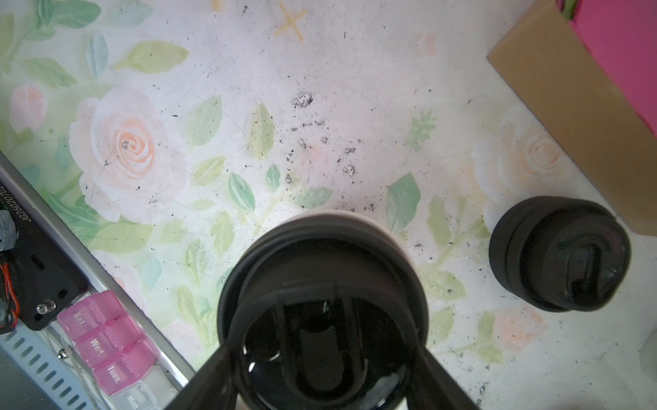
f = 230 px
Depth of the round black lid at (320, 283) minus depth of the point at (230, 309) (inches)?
-0.9 in.
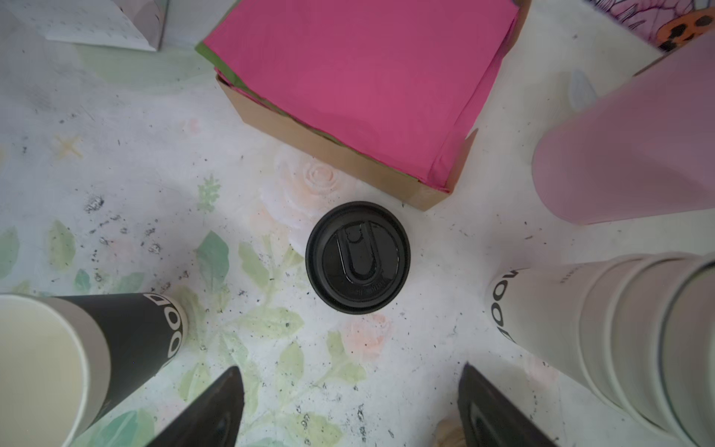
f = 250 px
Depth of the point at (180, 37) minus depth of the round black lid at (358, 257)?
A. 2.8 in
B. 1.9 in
B
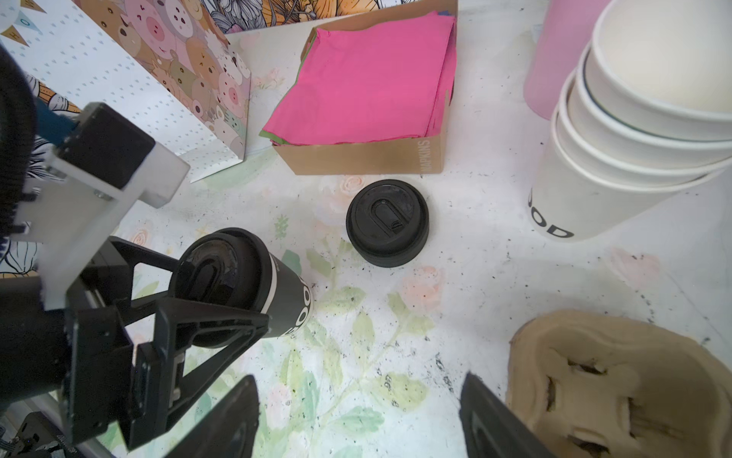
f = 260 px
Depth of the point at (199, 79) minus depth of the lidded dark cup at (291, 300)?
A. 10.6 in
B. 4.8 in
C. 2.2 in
B
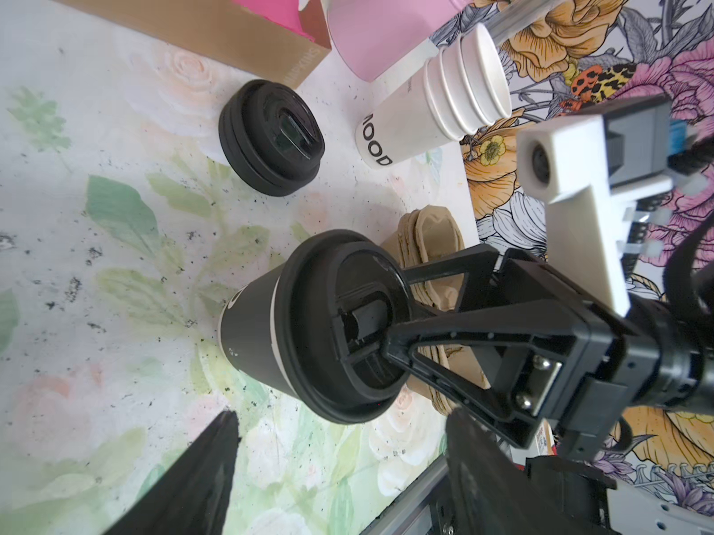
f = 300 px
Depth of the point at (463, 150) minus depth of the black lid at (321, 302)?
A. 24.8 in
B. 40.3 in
A
